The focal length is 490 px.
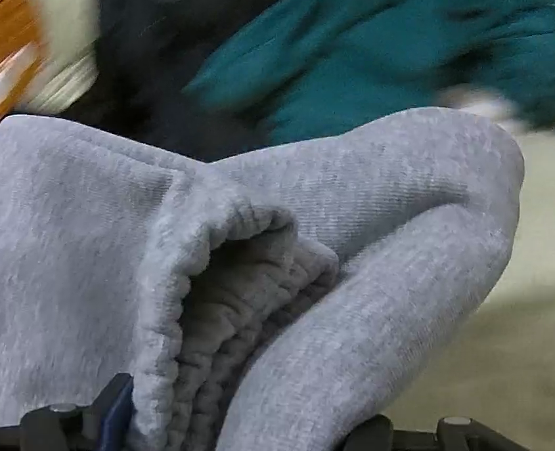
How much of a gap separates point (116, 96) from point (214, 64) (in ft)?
0.775

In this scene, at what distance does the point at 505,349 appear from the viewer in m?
0.318

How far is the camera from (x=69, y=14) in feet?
4.483

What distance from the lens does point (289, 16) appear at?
49.5cm

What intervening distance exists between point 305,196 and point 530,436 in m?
0.250

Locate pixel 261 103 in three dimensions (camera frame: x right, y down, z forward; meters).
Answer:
(-0.015, -0.137, 0.536)

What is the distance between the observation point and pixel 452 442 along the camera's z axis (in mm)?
78

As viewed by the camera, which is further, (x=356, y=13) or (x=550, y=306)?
(x=356, y=13)

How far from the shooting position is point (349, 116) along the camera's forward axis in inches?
19.12

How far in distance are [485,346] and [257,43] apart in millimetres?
377

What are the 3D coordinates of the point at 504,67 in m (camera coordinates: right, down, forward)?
(0.241, -0.168, 0.459)

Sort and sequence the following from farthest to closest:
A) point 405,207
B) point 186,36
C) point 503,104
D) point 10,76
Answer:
point 10,76
point 186,36
point 503,104
point 405,207

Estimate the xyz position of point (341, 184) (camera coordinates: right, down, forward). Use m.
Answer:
(0.017, -0.011, 0.132)

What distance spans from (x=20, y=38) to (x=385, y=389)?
1844mm

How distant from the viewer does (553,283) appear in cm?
33.1

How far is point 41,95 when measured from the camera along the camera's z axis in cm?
134.3

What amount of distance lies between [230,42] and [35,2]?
1350mm

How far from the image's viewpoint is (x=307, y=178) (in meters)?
0.136

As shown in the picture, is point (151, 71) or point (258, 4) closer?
point (258, 4)

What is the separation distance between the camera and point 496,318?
0.336 meters

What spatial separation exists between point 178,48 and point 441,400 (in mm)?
528

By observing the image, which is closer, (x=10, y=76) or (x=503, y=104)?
(x=503, y=104)

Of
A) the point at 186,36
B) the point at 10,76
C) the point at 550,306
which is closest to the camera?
the point at 550,306
